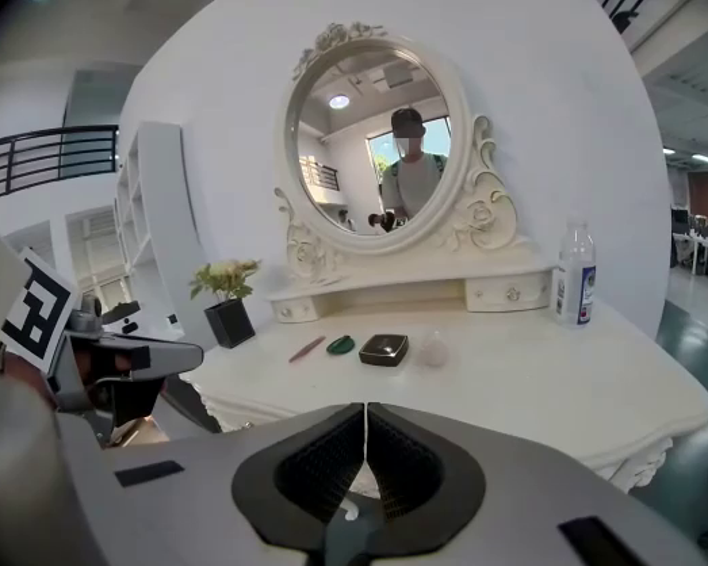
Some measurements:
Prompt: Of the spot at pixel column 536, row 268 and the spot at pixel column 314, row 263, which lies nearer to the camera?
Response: the spot at pixel column 536, row 268

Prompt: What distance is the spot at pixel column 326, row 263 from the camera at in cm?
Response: roughly 63.4cm

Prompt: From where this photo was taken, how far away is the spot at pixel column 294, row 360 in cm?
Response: roughly 37.0cm

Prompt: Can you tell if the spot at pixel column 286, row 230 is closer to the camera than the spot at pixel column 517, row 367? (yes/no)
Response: no

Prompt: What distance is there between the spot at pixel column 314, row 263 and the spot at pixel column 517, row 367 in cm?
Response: roughly 58.2cm

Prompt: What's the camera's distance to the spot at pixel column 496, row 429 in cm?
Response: roughly 13.7cm

